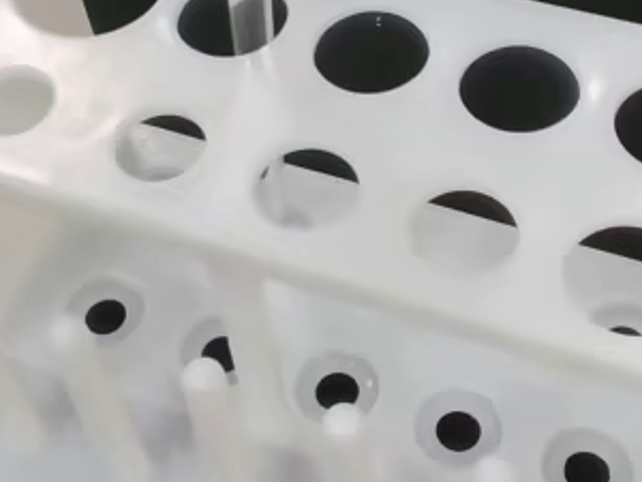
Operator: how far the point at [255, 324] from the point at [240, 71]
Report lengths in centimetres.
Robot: Around 4.7 cm.
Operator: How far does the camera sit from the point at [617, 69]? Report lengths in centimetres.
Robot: 23.3 cm or so.
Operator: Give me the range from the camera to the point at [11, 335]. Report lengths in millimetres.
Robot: The point at [11, 335] sits about 303 mm away.
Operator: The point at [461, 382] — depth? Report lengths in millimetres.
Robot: 294 mm from the camera.
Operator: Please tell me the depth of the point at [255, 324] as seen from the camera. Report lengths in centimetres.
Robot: Maybe 24.3 cm.
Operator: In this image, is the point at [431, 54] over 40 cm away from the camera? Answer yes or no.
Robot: no
